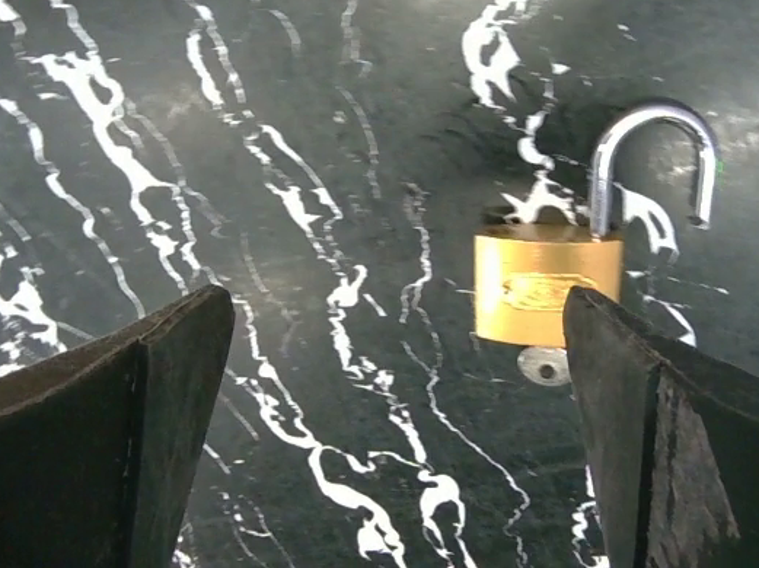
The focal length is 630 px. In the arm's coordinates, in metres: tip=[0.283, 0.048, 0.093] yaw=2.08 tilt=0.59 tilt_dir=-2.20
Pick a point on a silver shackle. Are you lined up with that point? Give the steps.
Silver shackle: pixel (660, 109)
Going straight down, the gripper lands at: (466, 200)
Gap right in the picture ≈ 0.062 m
Gap up in the picture ≈ 0.034 m
Picture right, in the arm's axes = (cos(yaw), sin(yaw)) = (cos(2.08), sin(2.08)) = (-0.487, 0.873)
Picture up, in the arm's axes = (-sin(yaw), cos(yaw)) = (-0.873, -0.487)
Move = gap right · picture right + gap up · picture up = 0.062 · (-0.487, 0.873) + 0.034 · (-0.873, -0.487) = (-0.060, 0.038) m
New position = tip + move = (0.283, 0.048) + (-0.060, 0.038) = (0.223, 0.086) m
Length of the move = √((-0.060)² + 0.038²) = 0.071 m
Lined up (within 0.02 m)? 0.071 ≥ 0.02, so no
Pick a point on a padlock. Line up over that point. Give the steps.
Padlock: pixel (541, 257)
Going straight down, the gripper lands at: (466, 200)
Gap right in the picture ≈ 0.029 m
Gap up in the picture ≈ -0.012 m
Picture right, in the arm's axes = (cos(yaw), sin(yaw)) = (cos(2.08), sin(2.08)) = (-0.487, 0.873)
Picture up, in the arm's axes = (-sin(yaw), cos(yaw)) = (-0.873, -0.487)
Move = gap right · picture right + gap up · picture up = 0.029 · (-0.487, 0.873) + (-0.012) · (-0.873, -0.487) = (-0.004, 0.031) m
New position = tip + move = (0.283, 0.048) + (-0.004, 0.031) = (0.279, 0.079) m
Length of the move = √((-0.004)² + 0.031²) = 0.031 m
Lined up before moving (within 0.02 m)? 0.031 ≥ 0.02, so no
